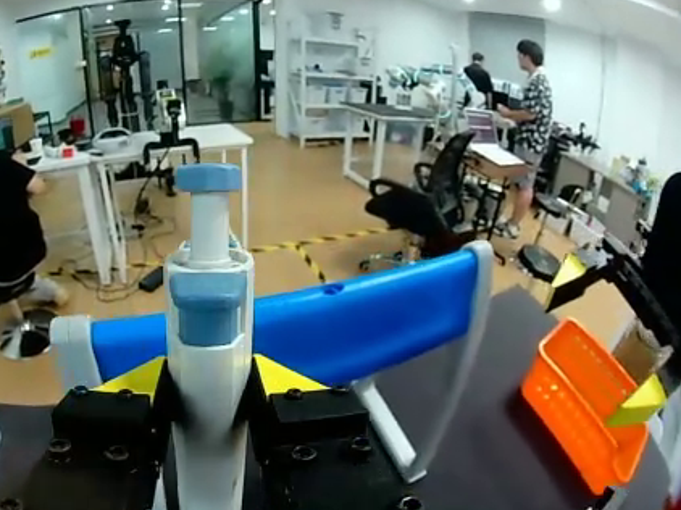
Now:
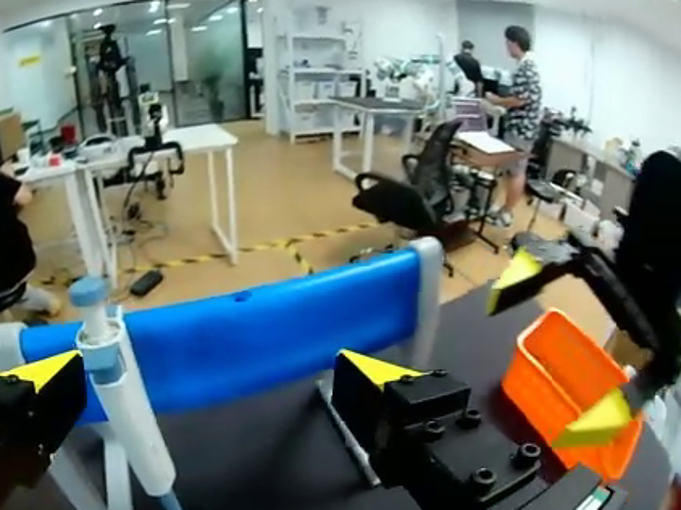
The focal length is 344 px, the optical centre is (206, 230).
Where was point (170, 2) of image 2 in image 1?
[183, 1]
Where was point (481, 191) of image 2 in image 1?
[490, 202]
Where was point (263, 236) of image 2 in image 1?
[273, 237]
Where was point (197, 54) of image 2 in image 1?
[208, 53]
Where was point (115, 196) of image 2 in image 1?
[125, 190]
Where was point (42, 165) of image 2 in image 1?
[55, 156]
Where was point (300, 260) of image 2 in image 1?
[310, 263]
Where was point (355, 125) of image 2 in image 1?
[365, 131]
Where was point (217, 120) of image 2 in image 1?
[227, 120]
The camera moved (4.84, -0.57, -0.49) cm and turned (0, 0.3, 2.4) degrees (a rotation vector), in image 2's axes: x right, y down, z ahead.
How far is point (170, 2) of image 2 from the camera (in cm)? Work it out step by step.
Same point in image 1: (183, 1)
Lens distortion: too large to triangulate
Depth by eye ~ 456.7 cm
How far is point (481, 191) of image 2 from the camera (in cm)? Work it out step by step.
Same point in image 1: (490, 202)
Lens distortion: too large to triangulate
Depth by eye ~ 197.8 cm
